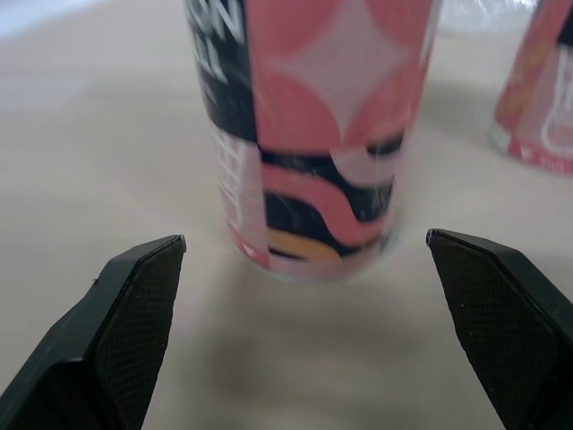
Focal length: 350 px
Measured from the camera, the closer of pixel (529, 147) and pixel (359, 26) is pixel (359, 26).
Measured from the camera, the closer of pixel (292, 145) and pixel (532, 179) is pixel (292, 145).
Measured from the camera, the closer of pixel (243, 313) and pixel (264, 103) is pixel (264, 103).
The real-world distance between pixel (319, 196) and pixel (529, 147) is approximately 12.5 cm.
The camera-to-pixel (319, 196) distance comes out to 10.0 cm.
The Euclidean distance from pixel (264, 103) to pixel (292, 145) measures 1.2 cm.
